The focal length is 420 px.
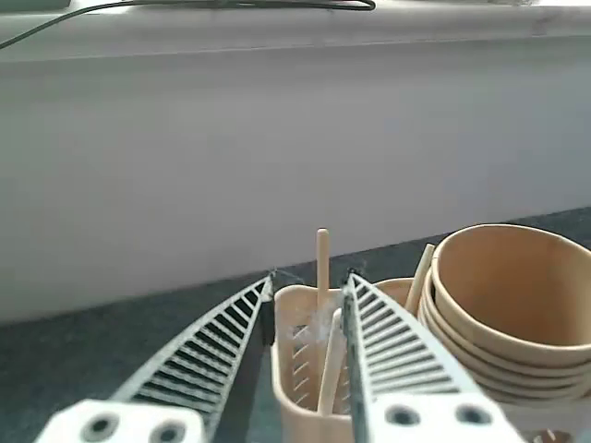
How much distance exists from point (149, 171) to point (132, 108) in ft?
0.193

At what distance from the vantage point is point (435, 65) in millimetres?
401

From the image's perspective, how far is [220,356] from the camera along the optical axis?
95mm

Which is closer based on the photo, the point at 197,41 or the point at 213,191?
the point at 197,41

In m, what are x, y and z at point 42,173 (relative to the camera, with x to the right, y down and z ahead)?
(-0.214, -0.041, 0.355)

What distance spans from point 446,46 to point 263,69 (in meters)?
0.176

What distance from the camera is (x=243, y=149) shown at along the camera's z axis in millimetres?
393

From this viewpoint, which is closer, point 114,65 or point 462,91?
point 114,65

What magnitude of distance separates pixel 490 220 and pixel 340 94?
0.281m

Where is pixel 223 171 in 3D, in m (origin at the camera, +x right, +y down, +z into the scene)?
(-0.069, -0.048, 0.400)

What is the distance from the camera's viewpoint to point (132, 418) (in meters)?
0.073

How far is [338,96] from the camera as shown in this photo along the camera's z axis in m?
0.391

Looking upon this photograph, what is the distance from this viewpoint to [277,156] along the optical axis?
0.407 m

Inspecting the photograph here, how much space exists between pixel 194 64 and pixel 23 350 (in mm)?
303

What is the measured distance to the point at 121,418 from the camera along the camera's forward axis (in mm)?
73

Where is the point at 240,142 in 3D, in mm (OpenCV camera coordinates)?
(-51, -74, 389)

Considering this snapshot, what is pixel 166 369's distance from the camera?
0.292 feet

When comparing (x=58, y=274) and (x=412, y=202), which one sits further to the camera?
(x=412, y=202)

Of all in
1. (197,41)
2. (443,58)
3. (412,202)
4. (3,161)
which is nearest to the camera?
(197,41)

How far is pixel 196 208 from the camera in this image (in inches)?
16.25

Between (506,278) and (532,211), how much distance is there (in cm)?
39.8

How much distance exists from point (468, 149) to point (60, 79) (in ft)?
1.324

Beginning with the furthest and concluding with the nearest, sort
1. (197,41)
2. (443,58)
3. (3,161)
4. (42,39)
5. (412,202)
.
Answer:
(412,202)
(443,58)
(3,161)
(197,41)
(42,39)
